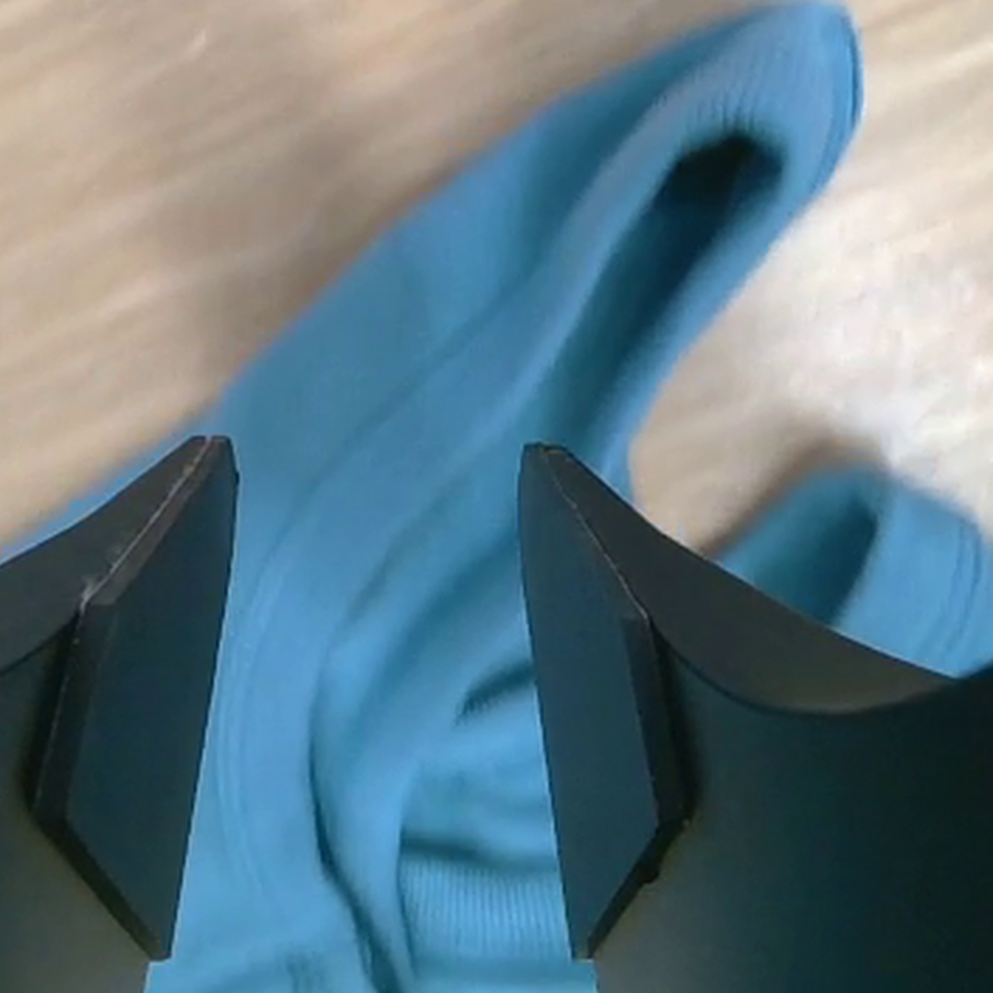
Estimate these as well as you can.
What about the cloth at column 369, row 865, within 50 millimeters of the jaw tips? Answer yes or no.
No.
